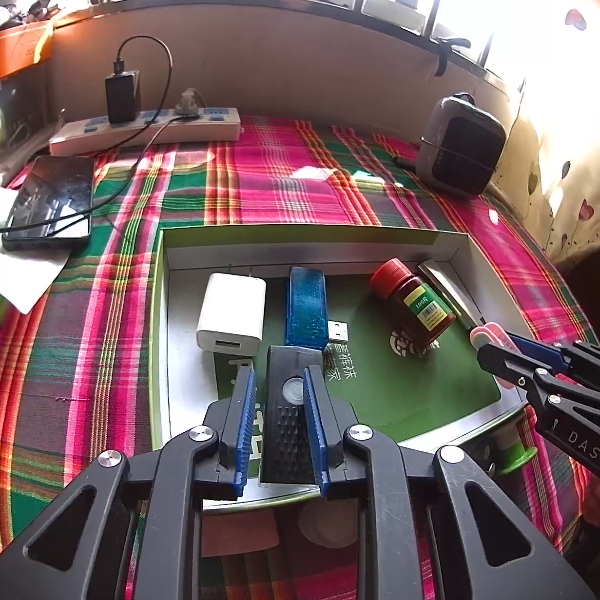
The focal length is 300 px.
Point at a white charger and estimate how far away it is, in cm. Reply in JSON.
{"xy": [232, 314], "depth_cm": 15.0}
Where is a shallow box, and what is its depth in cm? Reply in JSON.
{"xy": [306, 237], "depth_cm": 19.0}
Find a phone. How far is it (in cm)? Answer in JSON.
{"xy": [50, 203], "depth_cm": 18.9}
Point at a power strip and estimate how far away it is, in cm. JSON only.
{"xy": [150, 130], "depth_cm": 29.9}
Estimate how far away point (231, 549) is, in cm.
8.3
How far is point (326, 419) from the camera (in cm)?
8.5
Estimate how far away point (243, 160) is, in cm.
30.4
